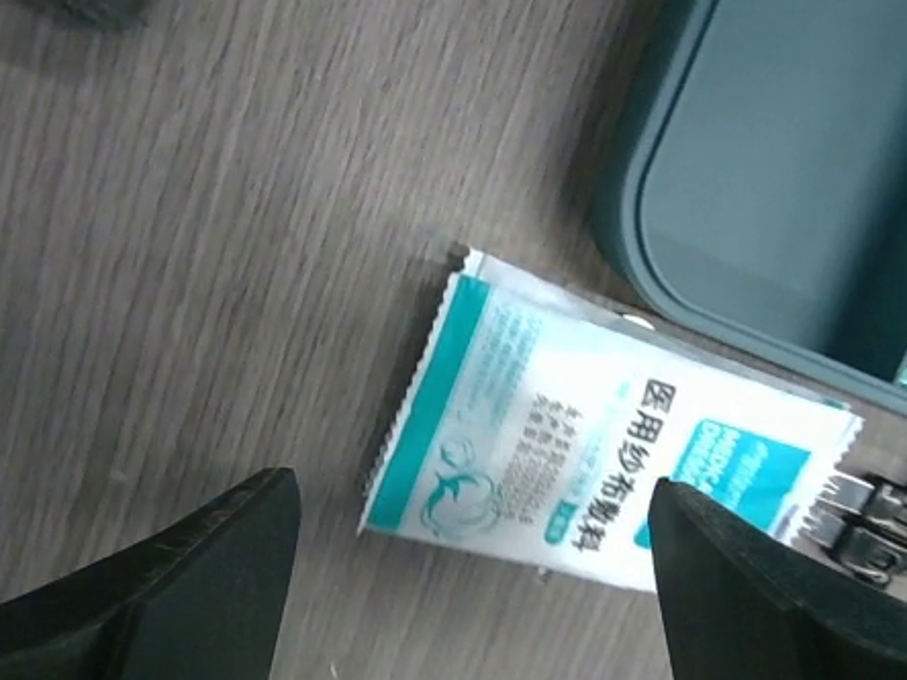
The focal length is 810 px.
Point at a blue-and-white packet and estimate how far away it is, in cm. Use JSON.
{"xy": [548, 409], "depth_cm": 17.0}
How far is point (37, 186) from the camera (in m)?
0.148
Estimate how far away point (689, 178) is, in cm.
17.6
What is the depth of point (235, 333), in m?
0.163
